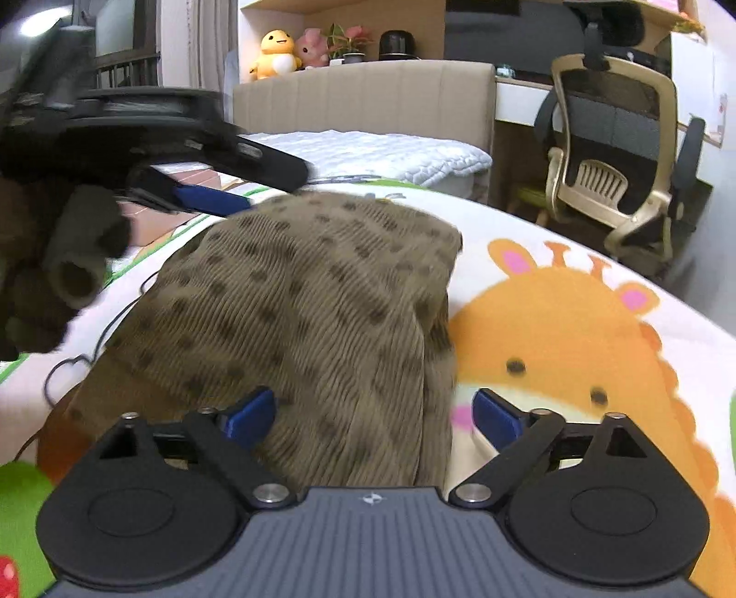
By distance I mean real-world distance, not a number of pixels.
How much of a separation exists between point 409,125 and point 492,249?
1.12 m

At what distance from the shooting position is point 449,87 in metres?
1.07

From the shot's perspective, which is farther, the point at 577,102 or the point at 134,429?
the point at 577,102

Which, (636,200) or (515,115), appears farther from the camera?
(515,115)

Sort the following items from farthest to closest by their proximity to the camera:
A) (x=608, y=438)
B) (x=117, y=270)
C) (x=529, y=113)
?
(x=529, y=113), (x=117, y=270), (x=608, y=438)

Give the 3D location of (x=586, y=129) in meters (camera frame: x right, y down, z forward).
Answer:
(0.734, -0.643, 0.907)

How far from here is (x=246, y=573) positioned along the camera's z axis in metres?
0.04

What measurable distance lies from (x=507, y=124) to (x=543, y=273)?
1181 millimetres

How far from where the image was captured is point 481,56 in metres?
1.21

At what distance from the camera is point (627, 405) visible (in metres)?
0.17

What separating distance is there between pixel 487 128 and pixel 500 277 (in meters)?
1.10

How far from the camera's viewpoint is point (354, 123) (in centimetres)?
132.0

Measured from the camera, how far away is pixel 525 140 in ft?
3.87

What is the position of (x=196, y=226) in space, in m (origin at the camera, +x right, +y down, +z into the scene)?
(-0.250, -0.122, 0.423)

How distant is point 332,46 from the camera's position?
138.1 centimetres

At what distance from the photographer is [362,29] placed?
122.3 cm

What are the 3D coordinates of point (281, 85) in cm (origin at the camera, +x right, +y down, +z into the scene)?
(-47.1, -114.7, 140.9)

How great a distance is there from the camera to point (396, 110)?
1.21 meters

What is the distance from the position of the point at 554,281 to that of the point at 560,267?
0.03m

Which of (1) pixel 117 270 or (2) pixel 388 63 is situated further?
(2) pixel 388 63

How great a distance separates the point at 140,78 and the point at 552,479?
118.12 inches

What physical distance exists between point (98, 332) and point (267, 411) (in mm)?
237

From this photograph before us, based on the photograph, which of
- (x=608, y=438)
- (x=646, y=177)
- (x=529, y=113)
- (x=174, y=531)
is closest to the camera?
(x=174, y=531)
